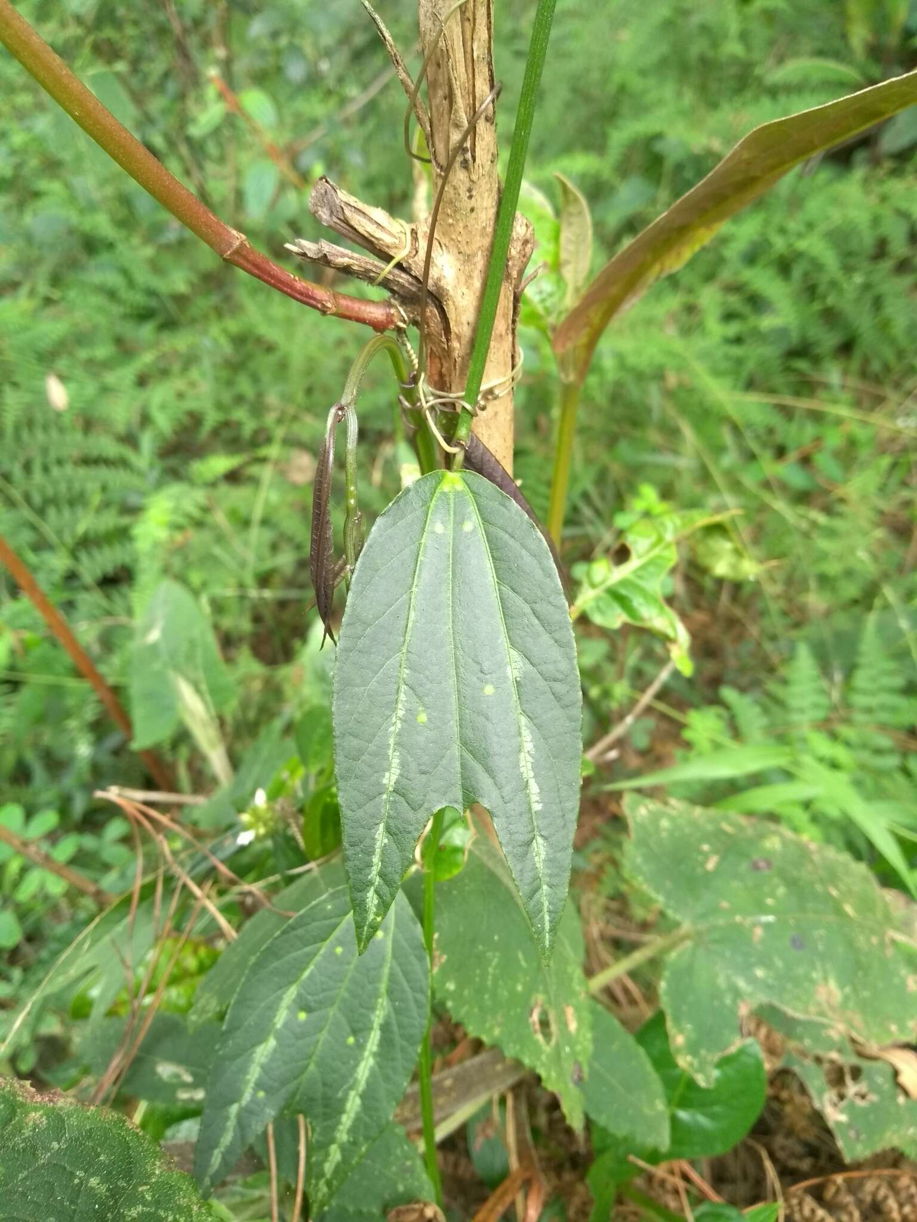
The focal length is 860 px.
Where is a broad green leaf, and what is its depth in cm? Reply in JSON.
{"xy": [455, 692], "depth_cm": 18.1}
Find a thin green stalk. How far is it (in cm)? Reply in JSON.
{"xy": [428, 1049], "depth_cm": 24.1}
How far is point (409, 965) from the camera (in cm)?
23.4
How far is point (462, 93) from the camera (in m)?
0.17
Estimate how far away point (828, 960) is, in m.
0.30
